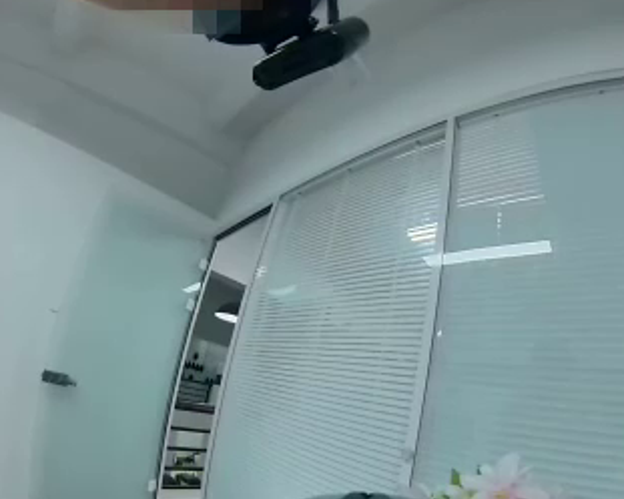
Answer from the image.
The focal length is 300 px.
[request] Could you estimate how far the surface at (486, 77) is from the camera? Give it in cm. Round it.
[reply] Approx. 118 cm.
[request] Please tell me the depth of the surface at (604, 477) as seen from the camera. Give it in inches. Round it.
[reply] Approx. 11 in.
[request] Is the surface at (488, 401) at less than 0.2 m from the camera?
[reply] Nope.
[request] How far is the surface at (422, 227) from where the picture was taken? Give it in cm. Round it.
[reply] Approx. 101 cm.
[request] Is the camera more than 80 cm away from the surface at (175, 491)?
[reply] Yep.
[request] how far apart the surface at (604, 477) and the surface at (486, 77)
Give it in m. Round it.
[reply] Approx. 1.48 m.
